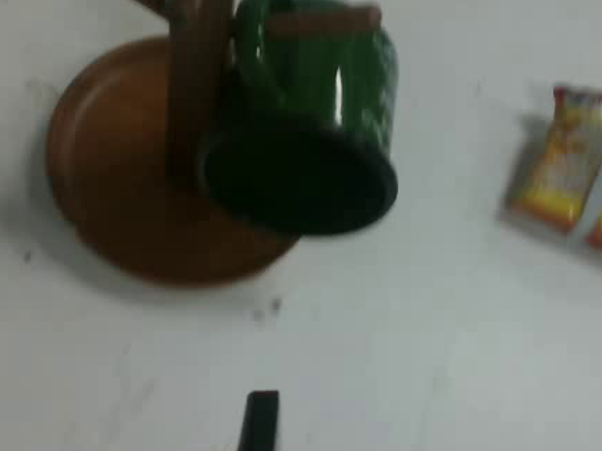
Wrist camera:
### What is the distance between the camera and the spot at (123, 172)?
0.46 m, roughly.

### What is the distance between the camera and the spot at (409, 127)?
0.52 m, roughly.

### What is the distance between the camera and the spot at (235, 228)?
0.46 m, roughly.

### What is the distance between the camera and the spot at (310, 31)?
0.34 m, roughly.

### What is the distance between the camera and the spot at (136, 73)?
0.49 m, roughly.

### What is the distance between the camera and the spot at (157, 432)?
0.42 m, roughly.

